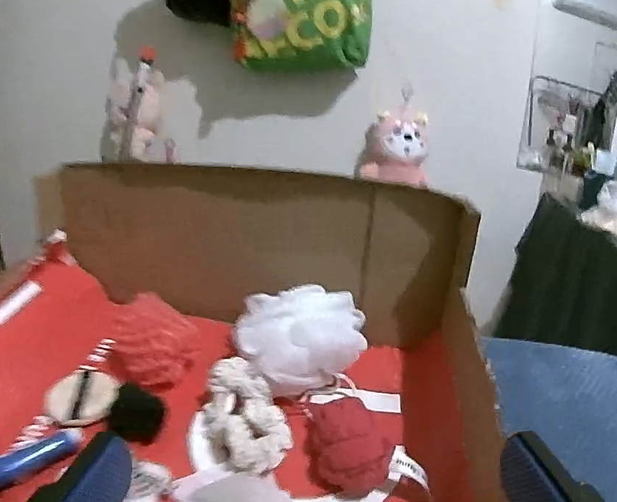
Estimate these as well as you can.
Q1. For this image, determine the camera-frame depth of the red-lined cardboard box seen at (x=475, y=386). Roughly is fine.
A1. 24 centimetres

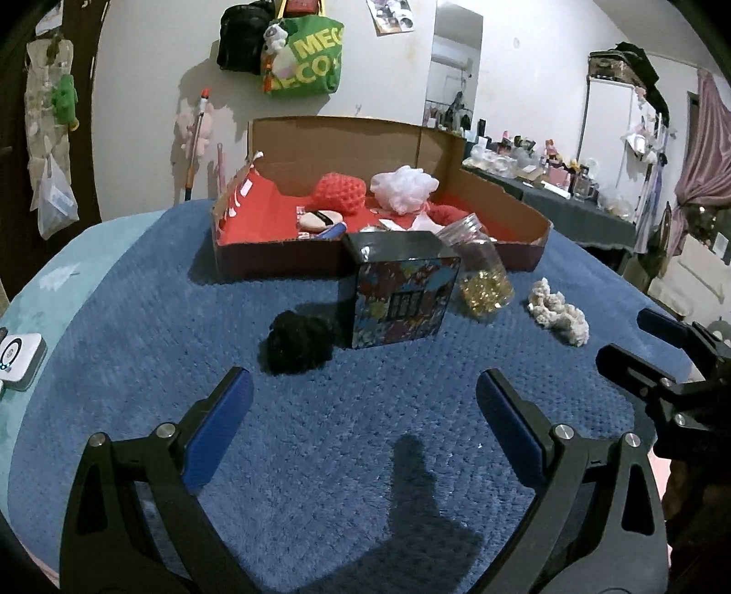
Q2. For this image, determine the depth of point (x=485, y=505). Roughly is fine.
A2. 10 centimetres

